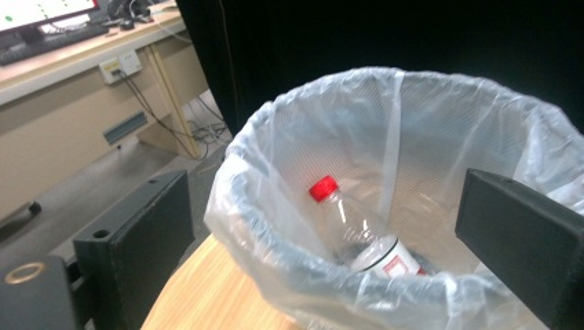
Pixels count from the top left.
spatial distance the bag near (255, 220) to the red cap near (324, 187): 0.170 metres
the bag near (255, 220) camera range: 0.167 metres
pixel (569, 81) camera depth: 0.582 metres
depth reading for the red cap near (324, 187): 0.328 metres
